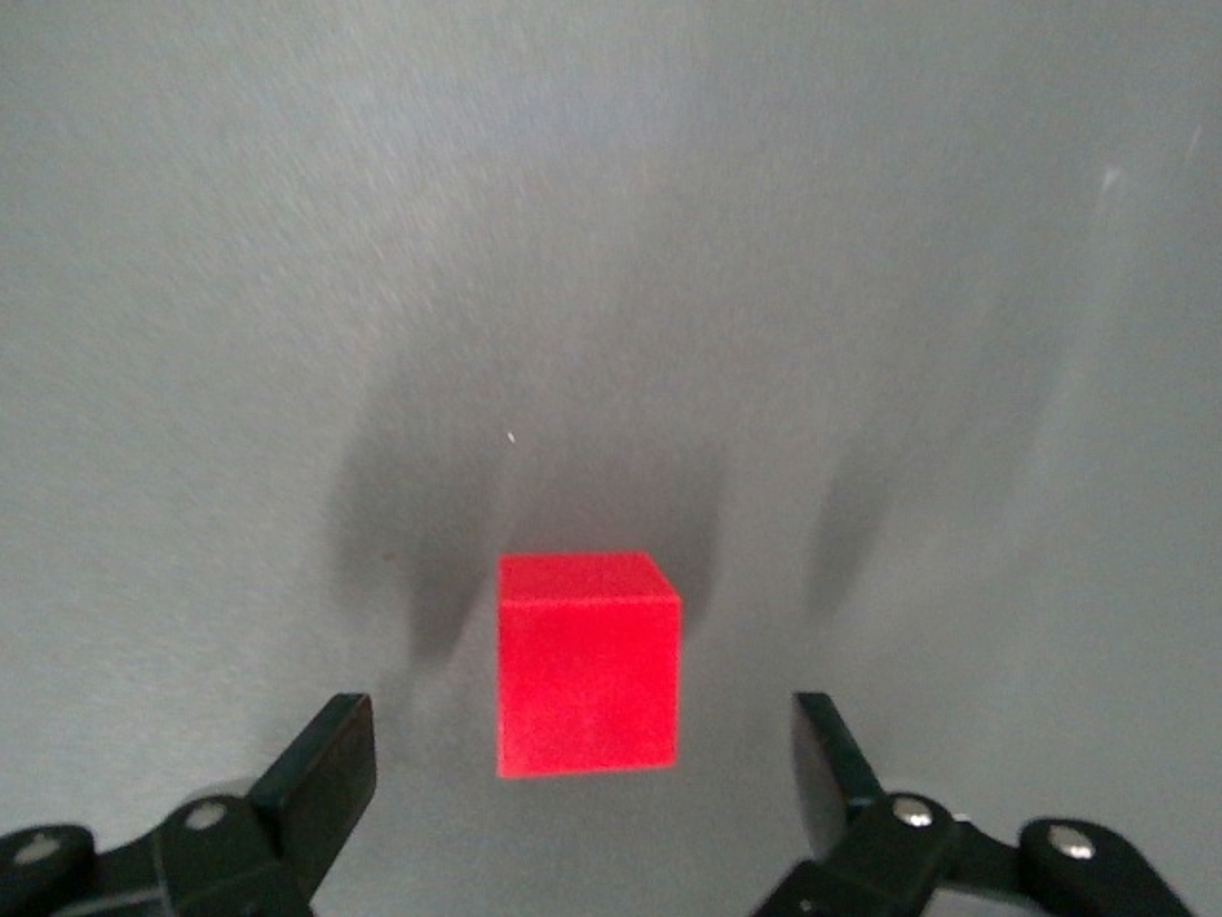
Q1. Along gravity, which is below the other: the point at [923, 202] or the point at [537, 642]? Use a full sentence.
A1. The one that's lower is the point at [923, 202].

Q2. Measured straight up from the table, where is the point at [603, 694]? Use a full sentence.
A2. Measured up from the table, the point at [603, 694] is at 42 mm.

